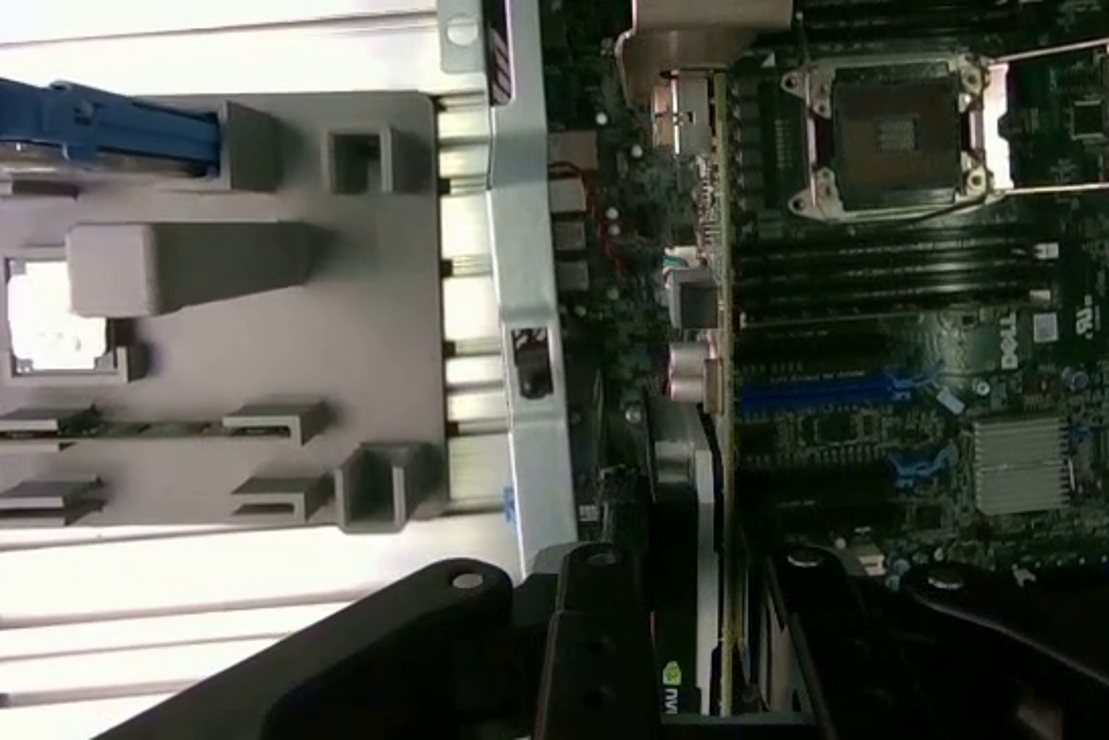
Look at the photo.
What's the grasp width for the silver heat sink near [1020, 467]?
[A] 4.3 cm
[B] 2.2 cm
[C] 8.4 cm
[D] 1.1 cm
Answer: A
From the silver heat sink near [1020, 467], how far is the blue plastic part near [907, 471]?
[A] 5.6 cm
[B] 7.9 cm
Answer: A
